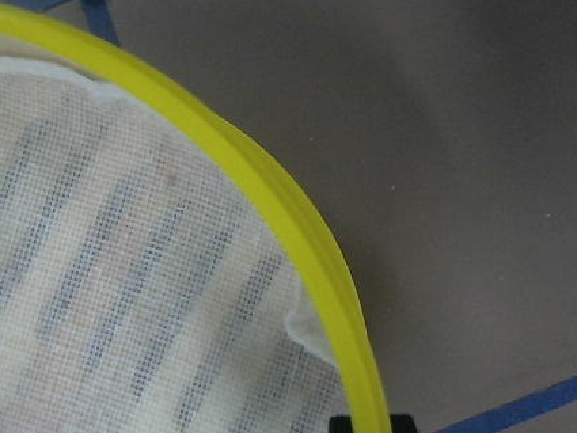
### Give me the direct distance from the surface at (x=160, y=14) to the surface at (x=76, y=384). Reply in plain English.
Just about 15.4 cm.

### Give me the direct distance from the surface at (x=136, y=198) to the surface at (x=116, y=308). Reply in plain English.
Just about 4.1 cm.

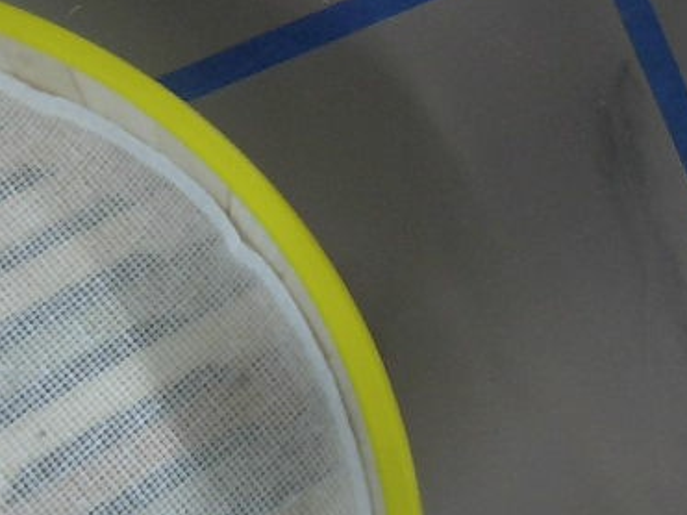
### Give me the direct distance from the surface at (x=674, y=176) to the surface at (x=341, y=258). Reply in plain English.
Just about 10.1 cm.

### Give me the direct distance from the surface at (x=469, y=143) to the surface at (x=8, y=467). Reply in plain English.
Just about 15.5 cm.

